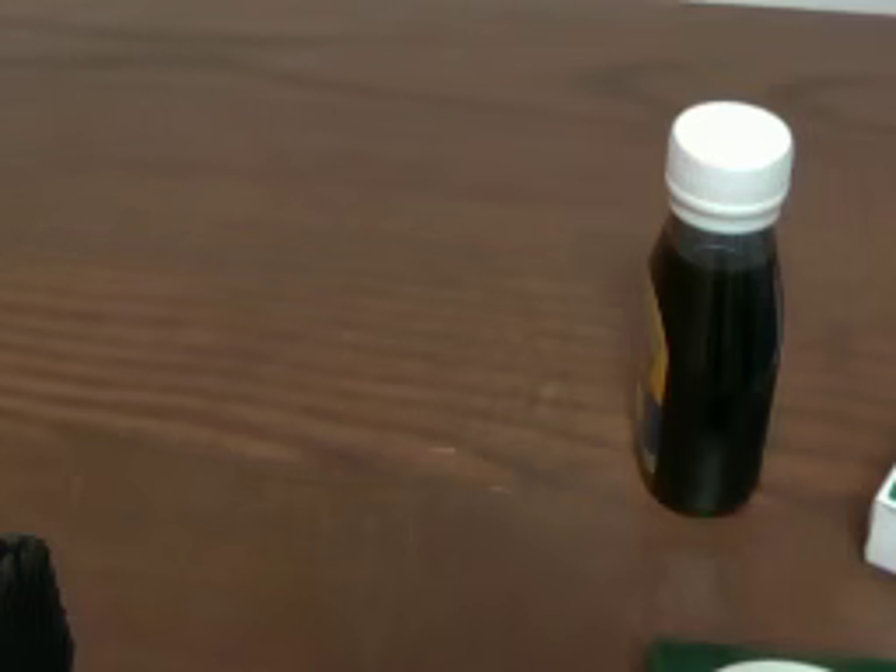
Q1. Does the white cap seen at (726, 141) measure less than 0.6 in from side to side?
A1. no

